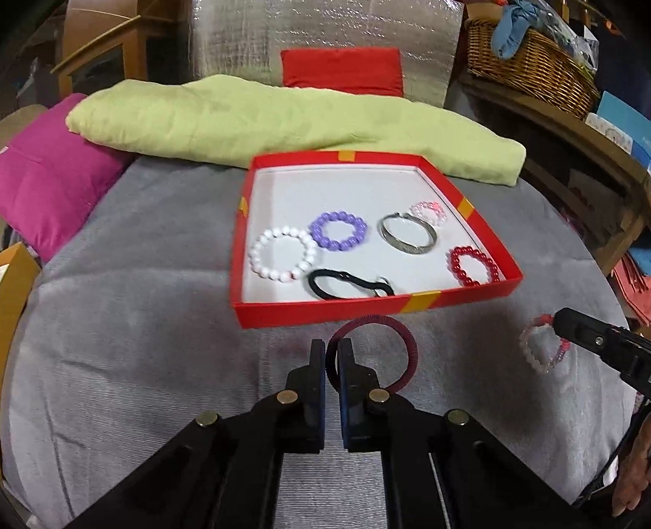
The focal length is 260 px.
The surface at 222,96 lies at roughly 15.4 in from the camera.
From where the picture was taken, the surface at 213,363 is about 6.3 in away.
The range from the camera to the surface at 397,243 is 9.6 in.
The surface at 297,151 and the surface at 213,363 are 12.4 in apart.
Relative to the camera, the surface at 510,182 sits at a depth of 17.0 in.
Judging by eye, the surface at 297,151 is 14.2 in from the camera.
The depth of the surface at 218,341 is 6.9 in.
The surface at 356,460 is at a depth of 4.8 in.
